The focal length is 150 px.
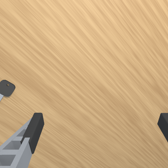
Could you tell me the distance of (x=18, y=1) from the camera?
8.24 inches

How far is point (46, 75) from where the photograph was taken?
0.799ft

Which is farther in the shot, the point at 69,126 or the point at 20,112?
the point at 69,126

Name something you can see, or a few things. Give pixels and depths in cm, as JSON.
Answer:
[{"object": "key", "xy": [4, 90], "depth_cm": 23.7}]

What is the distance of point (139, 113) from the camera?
0.292m

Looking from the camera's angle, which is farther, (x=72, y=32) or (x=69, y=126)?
(x=69, y=126)

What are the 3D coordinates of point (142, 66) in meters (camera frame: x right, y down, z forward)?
(0.108, -0.033, 0.265)

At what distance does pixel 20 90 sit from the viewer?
24.4 centimetres

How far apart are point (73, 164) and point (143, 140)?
0.519 feet

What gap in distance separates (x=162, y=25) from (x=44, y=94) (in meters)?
0.238

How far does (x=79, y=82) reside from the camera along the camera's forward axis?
0.837ft

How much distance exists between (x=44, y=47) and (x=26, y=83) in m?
0.068

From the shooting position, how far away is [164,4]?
0.789 feet

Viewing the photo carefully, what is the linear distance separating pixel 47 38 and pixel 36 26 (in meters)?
0.022

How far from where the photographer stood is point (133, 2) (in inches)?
9.15

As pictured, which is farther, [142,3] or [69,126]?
[69,126]

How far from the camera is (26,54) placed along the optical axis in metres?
0.230

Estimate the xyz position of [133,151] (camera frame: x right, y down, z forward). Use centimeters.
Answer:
(10.8, 14.9, 31.7)
